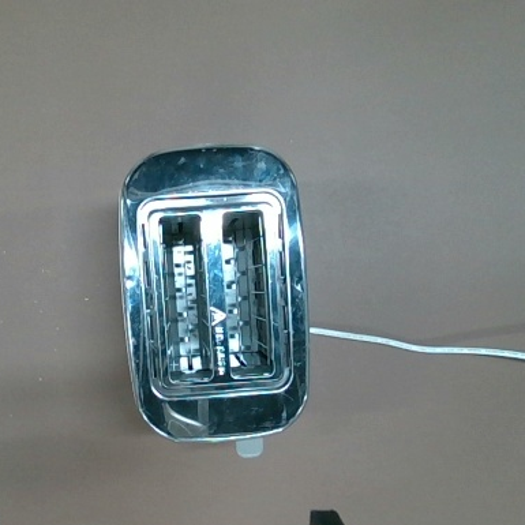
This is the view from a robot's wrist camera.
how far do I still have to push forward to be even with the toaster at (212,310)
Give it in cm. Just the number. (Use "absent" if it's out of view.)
29

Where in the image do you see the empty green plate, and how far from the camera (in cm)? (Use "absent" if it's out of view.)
absent

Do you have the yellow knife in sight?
no

